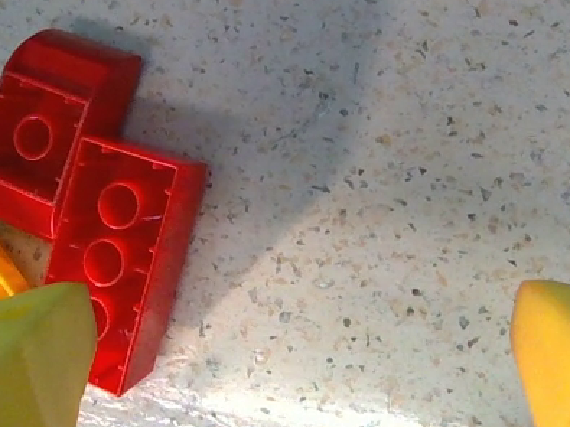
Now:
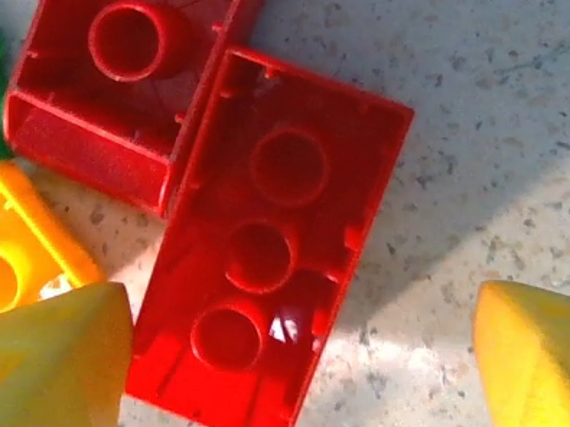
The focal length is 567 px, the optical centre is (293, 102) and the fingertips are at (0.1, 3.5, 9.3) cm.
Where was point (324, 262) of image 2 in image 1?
[140, 263]
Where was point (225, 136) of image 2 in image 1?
[84, 188]
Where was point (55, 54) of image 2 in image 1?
out of view
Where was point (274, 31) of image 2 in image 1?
[137, 126]
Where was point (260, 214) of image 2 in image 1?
[104, 236]
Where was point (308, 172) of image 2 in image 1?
[130, 208]
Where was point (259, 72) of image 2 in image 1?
[100, 150]
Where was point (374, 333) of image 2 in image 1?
[208, 328]
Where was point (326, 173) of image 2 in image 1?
[139, 208]
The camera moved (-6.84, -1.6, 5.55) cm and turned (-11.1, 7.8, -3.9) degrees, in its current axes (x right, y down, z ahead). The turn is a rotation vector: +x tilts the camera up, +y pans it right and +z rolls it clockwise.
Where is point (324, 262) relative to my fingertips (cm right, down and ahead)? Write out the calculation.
Same point in image 1: (140, 263)
Lens distortion: small
Without the rotation = (140, 263) rotated by (11.1, -7.8, 3.9) degrees = (53, 140)
Disparity in x = 53 − 324 = -271 px
Pixels from centre = 53 − 293 = -240 px
Depth = (focal length × move right − pixels from centre × move ahead) / disparity = (567 × (-6.84) − (-240) × 5.55) / (-271) = (-3878.28 − (-1332)) / (-271) = -2546.28 / (-271) = 9.4 cm
Right of the camera = (x − centre x) × depth / focal length = (324 − 293) × 9.4 / 567 = 0.5 cm
Down from the camera = (y − centre y) × depth / focal length = (262 − 102) × 9.4 / 567 = 2.7 cm
From the fingertips = (right, down, depth) − fingertips = (0.5, 2.7, 9.4) − (0.1, 3.5, 9.3) = (0.4, -0.8, 0.1) cm
Between the fingers? yes
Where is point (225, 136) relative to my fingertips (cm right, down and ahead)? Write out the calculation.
Same point in image 1: (84, 188)
Lens distortion: small
Without the rotation = (84, 188) rotated by (11.1, -7.8, 3.9) degrees = (-9, 61)
Disparity in x = -9 − 225 = -234 px
Pixels from centre = -9 − 293 = -302 px
Depth = (focal length × move right − pixels from centre × move ahead) / disparity = (567 × (-6.84) − (-302) × 5.55) / (-234) = (-3878.28 − (-1676.1)) / (-234) = -2202.18 / (-234) = 9.4 cm
Right of the camera = (x − centre x) × depth / focal length = (225 − 293) × 9.4 / 567 = -1.1 cm
Down from the camera = (y − centre y) × depth / focal length = (136 − 102) × 9.4 / 567 = 0.6 cm
From the fingertips = (right, down, depth) − fingertips = (-1.1, 0.6, 9.4) − (0.1, 3.5, 9.3) = (-1.2, -2.9, 0.1) cm
Between the fingers? no
